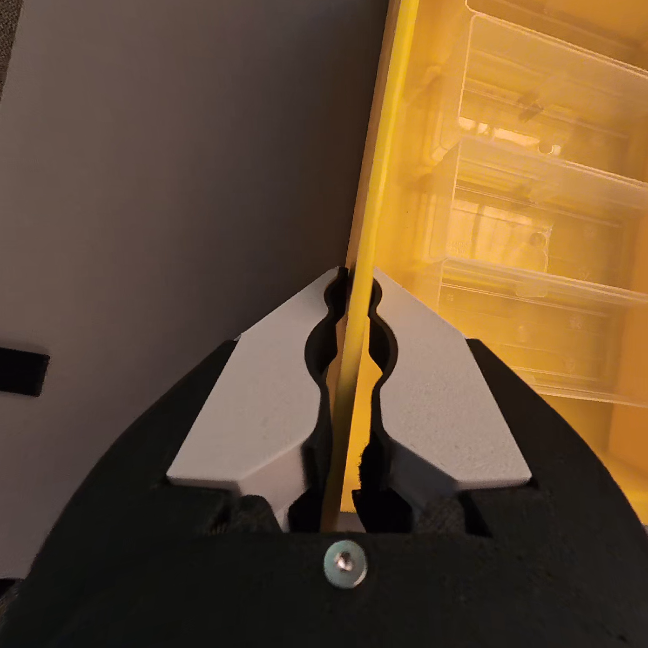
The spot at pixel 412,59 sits 191 millimeters from the camera.
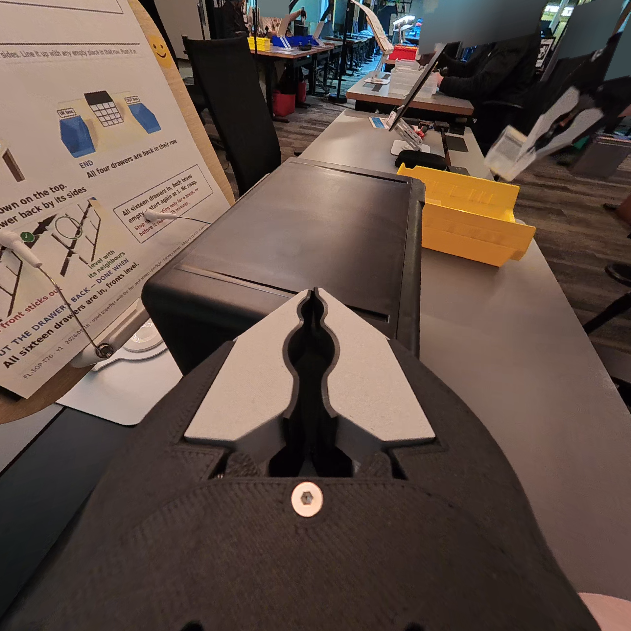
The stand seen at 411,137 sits 1192 millimeters from the camera.
